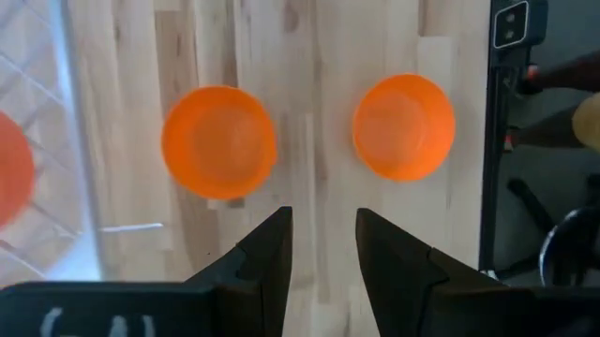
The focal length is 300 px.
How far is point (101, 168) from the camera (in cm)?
35.1
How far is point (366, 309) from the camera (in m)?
0.418
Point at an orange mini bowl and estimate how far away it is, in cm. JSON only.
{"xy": [219, 151], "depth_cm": 36.2}
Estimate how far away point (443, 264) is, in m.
0.067
